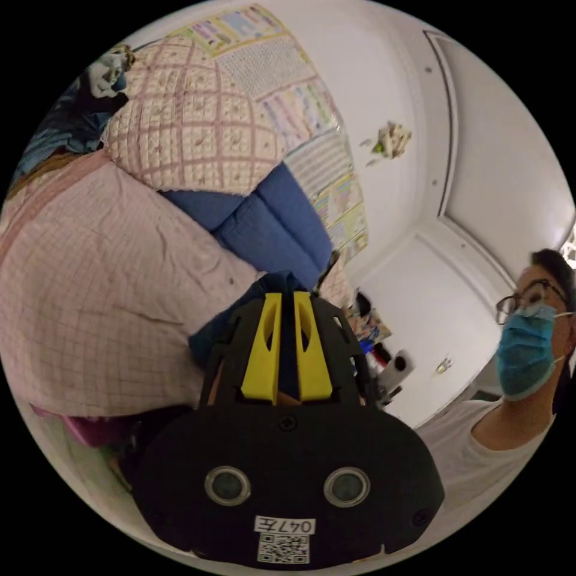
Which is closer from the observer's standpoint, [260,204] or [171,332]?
[171,332]

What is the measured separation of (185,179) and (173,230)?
1.067 feet

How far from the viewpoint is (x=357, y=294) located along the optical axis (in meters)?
3.141

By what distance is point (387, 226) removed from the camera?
316.9cm

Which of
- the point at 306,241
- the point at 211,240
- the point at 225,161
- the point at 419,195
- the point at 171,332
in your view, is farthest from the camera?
the point at 419,195

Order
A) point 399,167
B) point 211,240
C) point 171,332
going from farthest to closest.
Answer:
point 399,167
point 211,240
point 171,332

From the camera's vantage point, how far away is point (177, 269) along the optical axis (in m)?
0.580

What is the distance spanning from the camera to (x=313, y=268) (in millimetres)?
2019

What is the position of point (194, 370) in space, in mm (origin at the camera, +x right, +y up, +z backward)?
(-262, -213, -385)

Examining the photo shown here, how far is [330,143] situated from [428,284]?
134.89 inches

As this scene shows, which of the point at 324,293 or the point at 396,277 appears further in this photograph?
the point at 396,277

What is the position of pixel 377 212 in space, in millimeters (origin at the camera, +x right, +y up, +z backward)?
(1648, 1518, -2727)

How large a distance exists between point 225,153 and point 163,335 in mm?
1035

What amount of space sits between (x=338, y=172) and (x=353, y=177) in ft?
1.039

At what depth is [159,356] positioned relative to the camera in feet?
1.036

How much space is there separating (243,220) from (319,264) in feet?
3.908

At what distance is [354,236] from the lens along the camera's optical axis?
296.1 centimetres

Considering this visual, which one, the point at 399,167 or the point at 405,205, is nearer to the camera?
the point at 399,167

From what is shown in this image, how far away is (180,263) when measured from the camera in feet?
2.025

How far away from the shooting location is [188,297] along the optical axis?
21.44 inches

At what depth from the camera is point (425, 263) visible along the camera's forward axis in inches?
127.26

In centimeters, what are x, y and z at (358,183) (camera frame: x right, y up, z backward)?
(103.2, 165.8, -212.5)

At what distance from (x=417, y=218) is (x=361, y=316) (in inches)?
127.44
